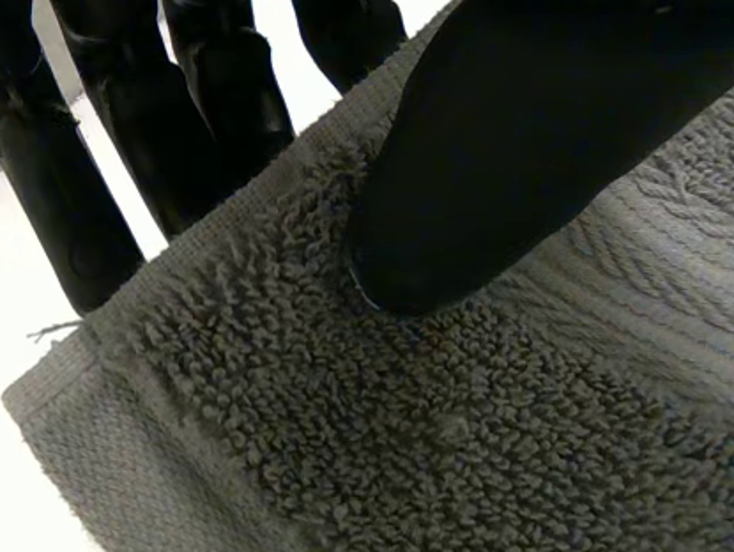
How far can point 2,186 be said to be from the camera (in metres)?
0.555

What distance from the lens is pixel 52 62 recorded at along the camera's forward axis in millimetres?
571

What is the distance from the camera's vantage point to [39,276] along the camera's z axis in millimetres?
446

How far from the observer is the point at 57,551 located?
289mm

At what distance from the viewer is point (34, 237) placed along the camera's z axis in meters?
0.484

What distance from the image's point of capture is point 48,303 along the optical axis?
1.387ft

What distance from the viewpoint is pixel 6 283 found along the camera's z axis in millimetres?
462
